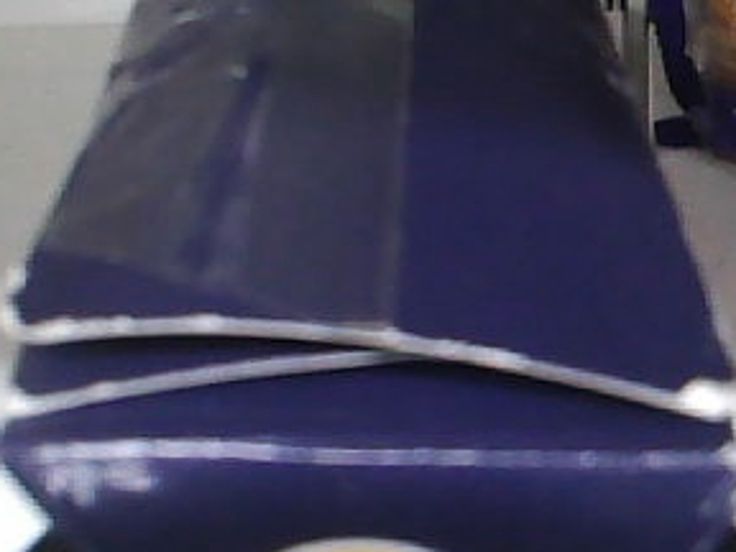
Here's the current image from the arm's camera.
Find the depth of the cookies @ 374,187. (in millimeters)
Roughly 74 millimetres from the viewpoint.

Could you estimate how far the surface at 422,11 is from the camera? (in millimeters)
That's 92 millimetres.

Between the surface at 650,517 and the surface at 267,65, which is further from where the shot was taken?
Probably the surface at 267,65.

